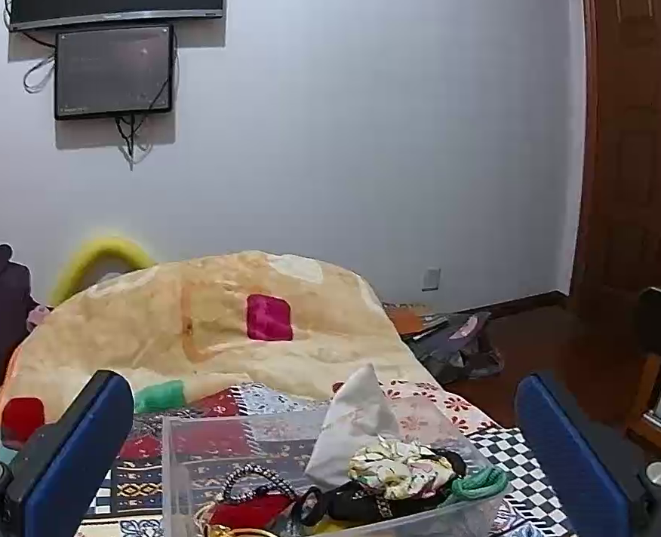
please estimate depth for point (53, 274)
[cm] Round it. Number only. 140
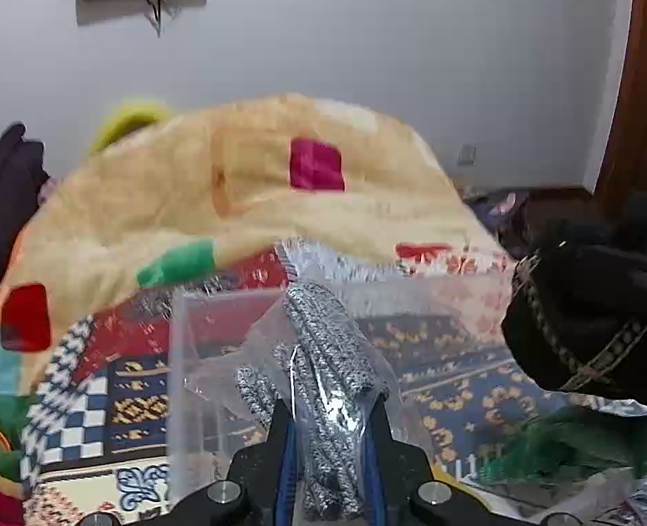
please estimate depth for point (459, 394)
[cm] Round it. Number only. 26
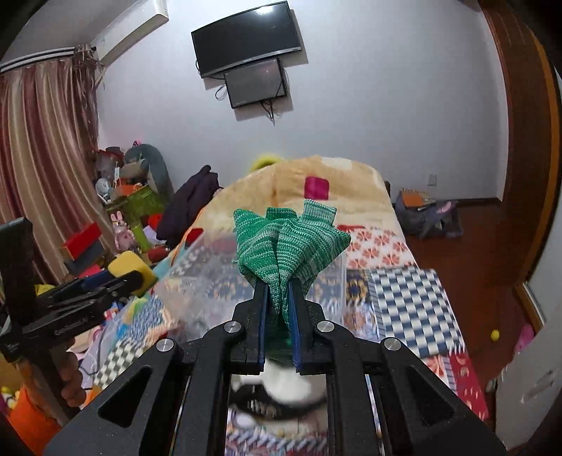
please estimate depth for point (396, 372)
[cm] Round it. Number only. 5
